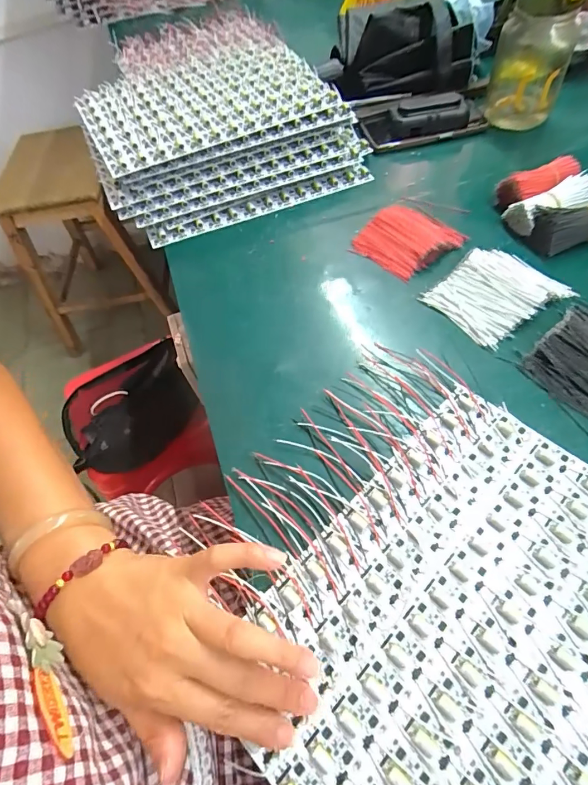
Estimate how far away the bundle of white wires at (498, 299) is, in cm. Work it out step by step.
Edge pixels: (420, 299), (577, 294)
True size ≈ 15.1 cm
Size in pixels = sqrt((577 - 420)^2 + (299 - 294)^2) = 157 px
Focal length ≈ 420 px
Distance = focal length * true size / size in pixels = 420 * 15.1 / 157 = 40.4 cm
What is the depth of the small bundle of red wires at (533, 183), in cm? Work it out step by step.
Edge pixels: (495, 198), (578, 161)
True size ≈ 10.2 cm
Size in pixels = sqrt((578 - 495)^2 + (198 - 161)^2) = 91 px
Distance = focal length * true size / size in pixels = 420 * 10.2 / 91 = 47.1 cm
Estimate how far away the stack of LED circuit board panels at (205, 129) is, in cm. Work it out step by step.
Edge pixels: (102, 185), (350, 106)
True size ≈ 34.9 cm
Size in pixels = sqrt((350 - 102)^2 + (185 - 106)^2) = 260 px
Distance = focal length * true size / size in pixels = 420 * 34.9 / 260 = 56.4 cm
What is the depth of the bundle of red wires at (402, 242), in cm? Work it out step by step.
Edge pixels: (351, 244), (467, 239)
True size ≈ 12.6 cm
Size in pixels = sqrt((467 - 351)^2 + (244 - 239)^2) = 116 px
Distance = focal length * true size / size in pixels = 420 * 12.6 / 116 = 45.6 cm
